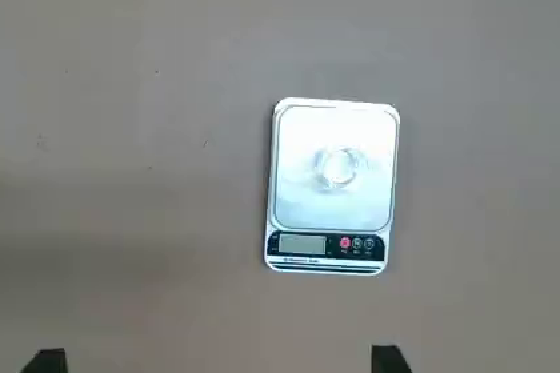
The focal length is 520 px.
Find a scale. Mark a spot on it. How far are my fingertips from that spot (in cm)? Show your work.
Where the fingertips would meet: at (224, 349), depth ≈ 15.6 cm
Scale: at (335, 147), depth ≈ 58.3 cm
Forward = object depth - fingertip depth = 58.3 - 15.6 = 42.7 cm
Right of the fingertips ≈ 10.2 cm
Down from the fingertips ≈ -7.9 cm
Total distance = sqrt(forward^2 + right^2 + down^2) = sqrt(42.7^2 + 10.2^2 + (-7.9)^2) = 44.6 cm
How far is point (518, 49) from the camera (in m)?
0.614
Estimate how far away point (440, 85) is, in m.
0.614
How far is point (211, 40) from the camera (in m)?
0.598
